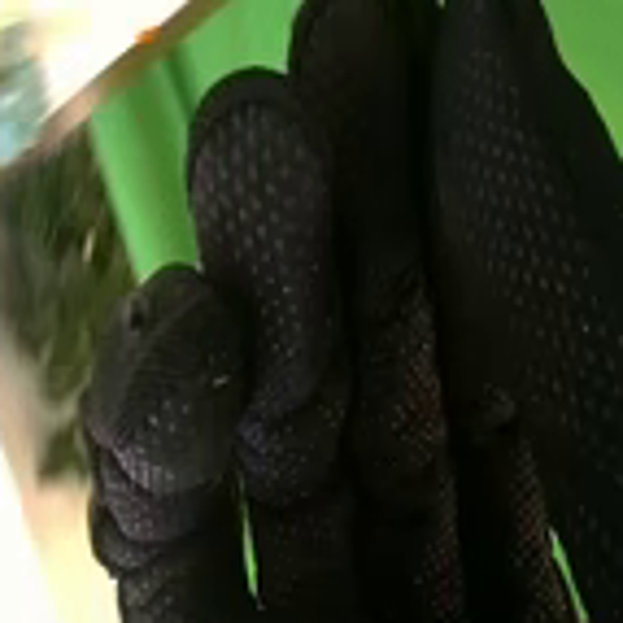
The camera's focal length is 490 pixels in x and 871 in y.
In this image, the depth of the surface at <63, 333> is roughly two hundred eighty-six centimetres.
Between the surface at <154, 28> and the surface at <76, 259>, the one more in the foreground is the surface at <154, 28>.
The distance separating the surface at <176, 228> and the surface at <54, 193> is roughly one hundred seventy-seven centimetres.
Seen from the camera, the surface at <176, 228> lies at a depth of one hundred thirty-six centimetres.
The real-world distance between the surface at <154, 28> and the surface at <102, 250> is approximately two hundred seventy-three centimetres.
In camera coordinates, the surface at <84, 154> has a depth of two hundred eighty-two centimetres.
